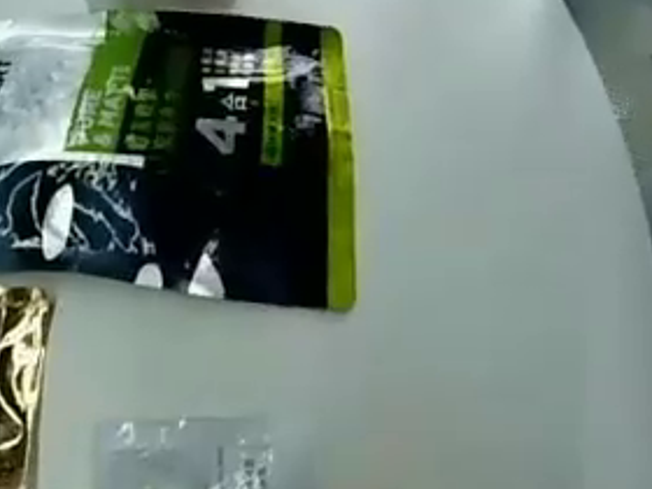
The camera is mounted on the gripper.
Camera-to-surface at <166, 5> range?
A. 7.1 inches
B. 4.0 inches
C. 12.9 inches
D. 2.2 inches
Answer: A
Compute the depth of the surface at <189, 350> in camera coordinates.
A. 9.6 inches
B. 5.2 inches
Answer: B
What's the range from the camera to the surface at <359, 101>?
A. 5.1 inches
B. 7.3 inches
C. 3.6 inches
Answer: B
hey which is further back, the surface at <492, 462> or the surface at <431, 224>
A. the surface at <431, 224>
B. the surface at <492, 462>
Answer: A
What's the z-distance of the surface at <231, 308> from the camera?
A. 3.3 inches
B. 9.3 inches
C. 5.5 inches
Answer: C
How much distance separates the camera from the surface at <359, 33>?
A. 3.7 inches
B. 8.0 inches
C. 0.8 inches
D. 1.7 inches
Answer: B
